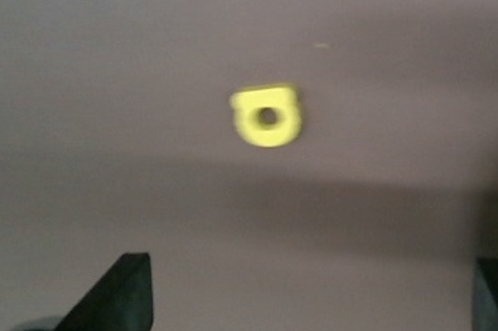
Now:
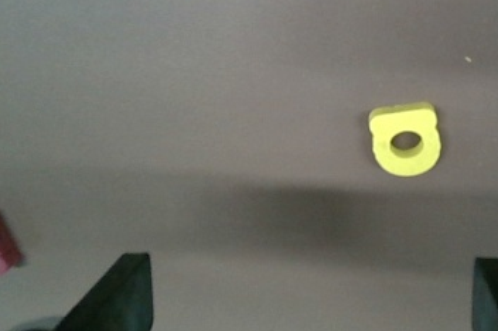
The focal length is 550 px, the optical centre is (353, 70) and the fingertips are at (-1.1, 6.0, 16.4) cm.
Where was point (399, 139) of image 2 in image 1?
[263, 113]
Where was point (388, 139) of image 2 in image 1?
[253, 113]
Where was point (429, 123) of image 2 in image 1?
[291, 102]
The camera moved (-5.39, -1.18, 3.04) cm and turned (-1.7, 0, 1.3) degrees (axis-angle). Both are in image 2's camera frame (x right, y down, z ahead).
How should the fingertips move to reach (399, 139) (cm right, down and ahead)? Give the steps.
Same point in image 1: (263, 113)
Lens distortion: small
Without the rotation = (263, 113) rotated by (1.7, 0, -1.3) degrees = (264, 99)
Disparity in x = 264 − 399 = -135 px
Pixels from centre = 264 − 353 = -89 px
Depth = (focal length × move right − pixels from centre × move ahead) ÷ disparity = (550 × (-5.39) − (-89) × 3.04) ÷ (-135) = (-2964.5 − (-270.56)) ÷ (-135) = -2693.94 ÷ (-135) = 20.0 cm
Right of the camera = (x − centre x) × depth ÷ focal length = (399 − 353) × 20.0 ÷ 550 = 1.7 cm
Down from the camera = (y − centre y) × depth ÷ focal length = (139 − 70) × 20.0 ÷ 550 = 2.5 cm
Offset = (right, down, depth) − fingertips = (1.7, 2.5, 20.0) − (-1.1, 6.0, 16.4) = (2.8, -3.5, 3.6) cm
Would the fingertips close on that exact spot? no
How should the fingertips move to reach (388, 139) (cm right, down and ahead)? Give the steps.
Same point in image 1: (253, 113)
Lens distortion: small
Without the rotation = (253, 113) rotated by (1.7, 0, -1.3) degrees = (254, 99)
Disparity in x = 254 − 388 = -134 px
Pixels from centre = 254 − 353 = -99 px
Depth = (focal length × move right − pixels from centre × move ahead) ÷ disparity = (550 × (-5.39) − (-99) × 3.04) ÷ (-134) = (-2964.5 − (-300.96)) ÷ (-134) = -2663.54 ÷ (-134) = 19.9 cm
Right of the camera = (x − centre x) × depth ÷ focal length = (388 − 353) × 19.9 ÷ 550 = 1.3 cm
Down from the camera = (y − centre y) × depth ÷ focal length = (139 − 70) × 19.9 ÷ 550 = 2.5 cm
Offset = (right, down, depth) − fingertips = (1.3, 2.5, 19.9) − (-1.1, 6.0, 16.4) = (2.4, -3.5, 3.5) cm
Would the fingertips close on that exact spot? no
